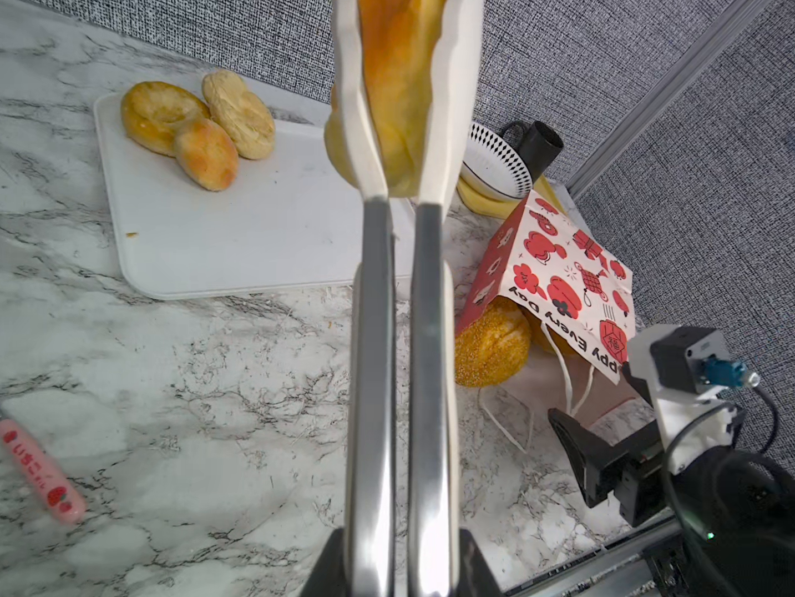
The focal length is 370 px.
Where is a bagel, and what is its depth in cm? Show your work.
Pixel: (158, 108)
Edges: (135, 141), (182, 88)
Size in pixels = √((182 − 135)² + (141 − 88)²) = 71 px
Physical size ≈ 8.0 cm
Distance = focal length × physical size ÷ size in pixels = 370 × 8.0 ÷ 71 = 41.7 cm
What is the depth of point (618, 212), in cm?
89.1
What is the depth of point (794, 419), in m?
0.648
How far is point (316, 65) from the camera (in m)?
0.587
